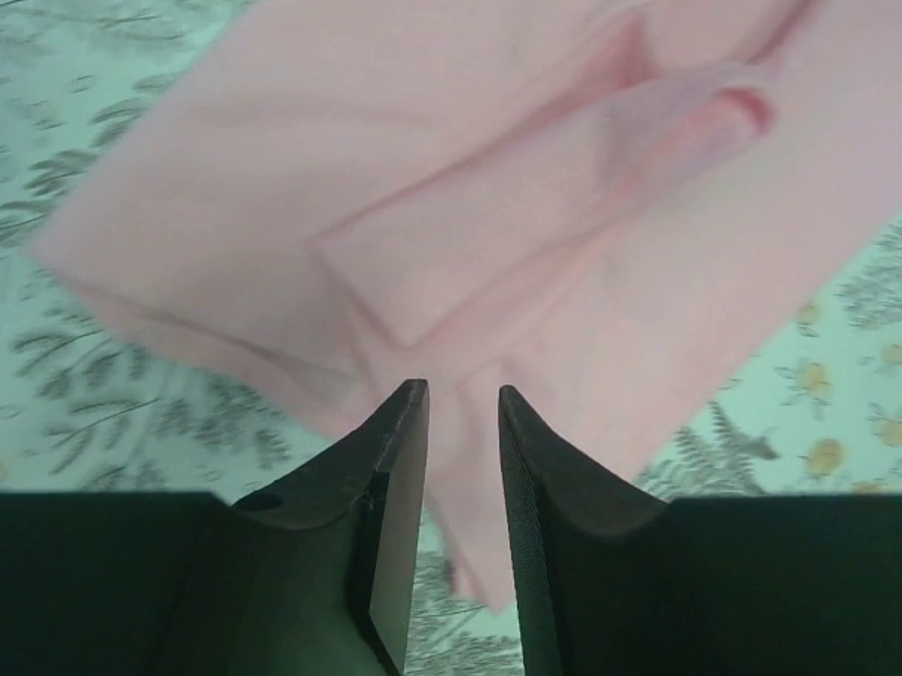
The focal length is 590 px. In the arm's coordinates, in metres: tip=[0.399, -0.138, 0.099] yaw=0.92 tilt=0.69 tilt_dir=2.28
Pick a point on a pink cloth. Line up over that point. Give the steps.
Pink cloth: at (467, 177)
Where the gripper would land: (424, 327)
Error right in the picture ≈ 0.016 m
Error up in the picture ≈ 0.057 m
Picture right, in the arm's axes = (cos(yaw), sin(yaw)) = (cos(0.92), sin(0.92)) = (0.606, 0.796)
Picture up, in the arm's axes = (-sin(yaw), cos(yaw)) = (-0.796, 0.606)
Move = error right × picture right + error up × picture up = 0.016 × (0.606, 0.796) + 0.057 × (-0.796, 0.606) = (-0.036, 0.047) m
Goal = tip + move = (0.399, -0.138) + (-0.036, 0.047) = (0.363, -0.091) m
Distance to move = √((-0.036)² + 0.047²) = 0.059 m
Already lined up (within 0.02 m)? 0.059 ≥ 0.02, so no
